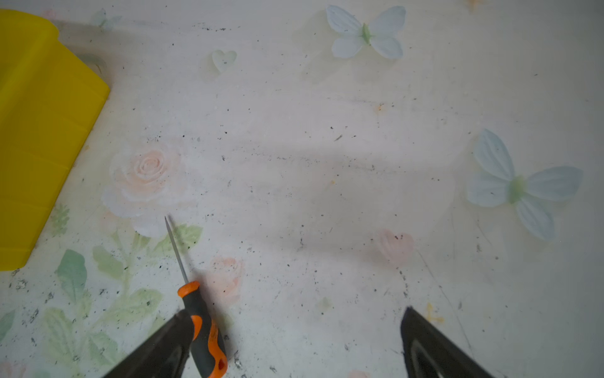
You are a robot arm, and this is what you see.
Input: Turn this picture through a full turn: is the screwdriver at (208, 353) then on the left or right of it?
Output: left
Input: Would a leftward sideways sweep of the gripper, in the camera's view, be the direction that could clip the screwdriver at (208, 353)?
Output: yes
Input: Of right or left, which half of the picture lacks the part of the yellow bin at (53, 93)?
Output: right
